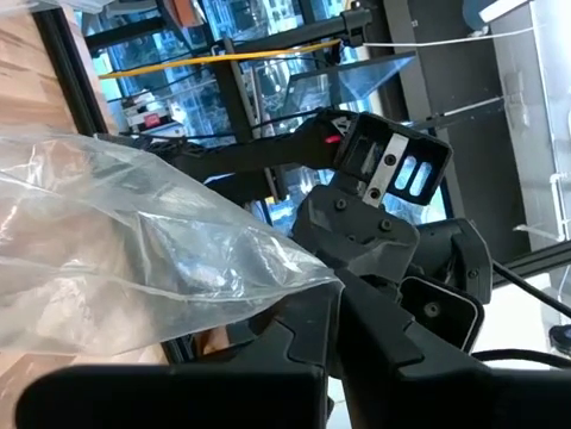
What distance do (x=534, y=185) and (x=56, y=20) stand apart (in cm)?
420.8

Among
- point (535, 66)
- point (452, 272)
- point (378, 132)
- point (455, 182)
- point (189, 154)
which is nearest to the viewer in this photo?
point (378, 132)

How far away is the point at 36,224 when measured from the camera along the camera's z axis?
0.373 feet

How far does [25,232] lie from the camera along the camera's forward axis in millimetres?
113

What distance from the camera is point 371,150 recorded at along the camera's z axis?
0.21m

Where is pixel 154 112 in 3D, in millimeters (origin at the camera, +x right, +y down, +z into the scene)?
(-1075, -830, 3152)

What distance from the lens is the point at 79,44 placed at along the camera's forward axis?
75.9 centimetres

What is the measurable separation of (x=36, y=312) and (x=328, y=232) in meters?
0.12

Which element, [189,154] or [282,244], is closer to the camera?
[282,244]

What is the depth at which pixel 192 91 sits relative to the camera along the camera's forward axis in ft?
10.34

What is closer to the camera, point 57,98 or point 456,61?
point 57,98

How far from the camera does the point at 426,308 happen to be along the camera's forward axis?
0.22 metres

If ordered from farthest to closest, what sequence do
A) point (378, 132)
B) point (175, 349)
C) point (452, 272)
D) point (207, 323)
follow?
1. point (175, 349)
2. point (452, 272)
3. point (378, 132)
4. point (207, 323)

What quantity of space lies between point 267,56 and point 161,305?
1.16 meters

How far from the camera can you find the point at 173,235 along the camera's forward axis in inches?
4.61

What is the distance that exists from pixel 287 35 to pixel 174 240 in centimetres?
119.5

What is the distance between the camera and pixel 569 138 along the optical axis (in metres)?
3.27

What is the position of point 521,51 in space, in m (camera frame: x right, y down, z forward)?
(2.113, -1.453, 3.424)

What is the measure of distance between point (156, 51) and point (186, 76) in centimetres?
30.4

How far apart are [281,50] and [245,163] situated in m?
0.72

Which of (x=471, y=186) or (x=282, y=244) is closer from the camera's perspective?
(x=282, y=244)

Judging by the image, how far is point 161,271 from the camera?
0.11 m

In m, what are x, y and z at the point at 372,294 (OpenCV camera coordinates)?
(0.019, 0.017, 0.084)
